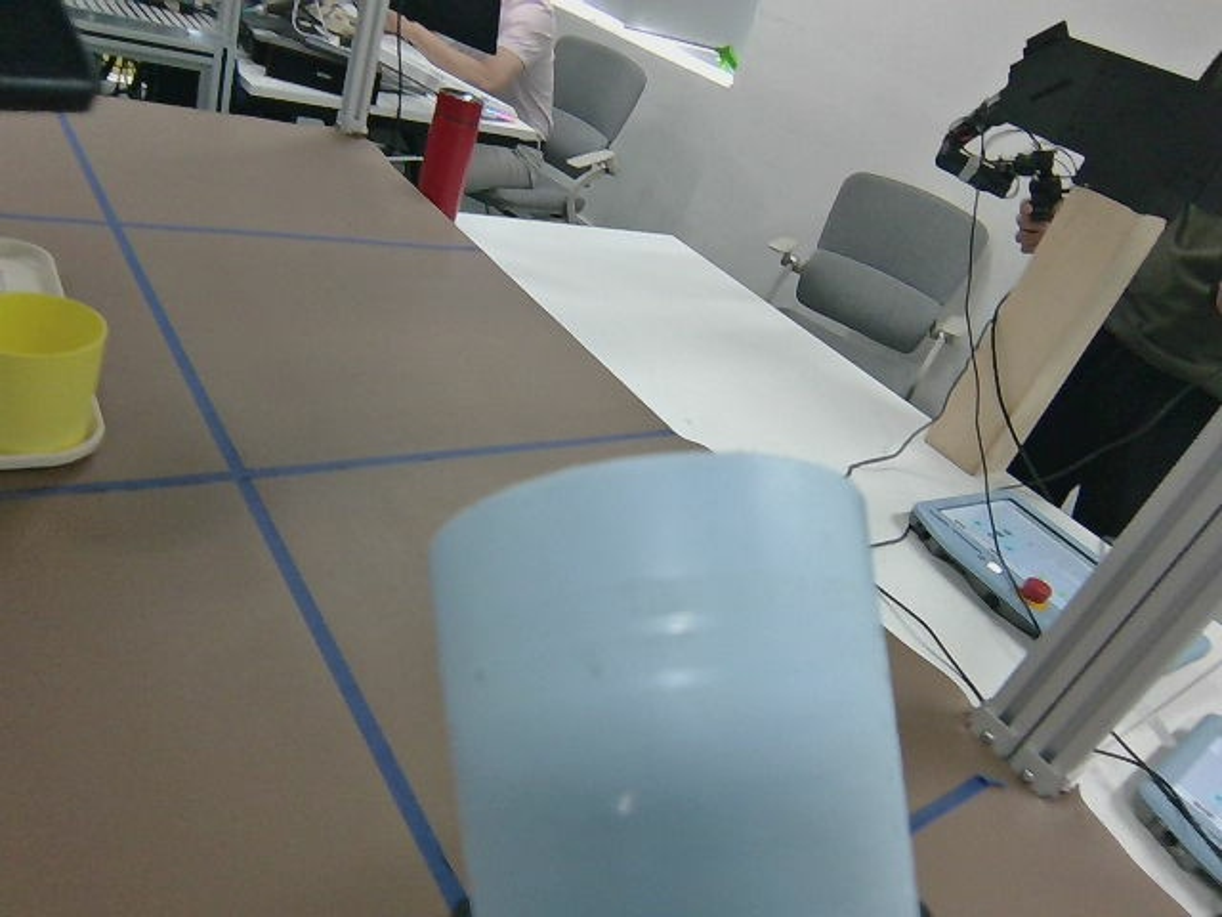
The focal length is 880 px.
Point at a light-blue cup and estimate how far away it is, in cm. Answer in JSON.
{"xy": [669, 679], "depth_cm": 16.1}
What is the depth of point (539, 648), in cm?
16.9
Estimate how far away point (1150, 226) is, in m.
1.09
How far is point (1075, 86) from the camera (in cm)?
111.2
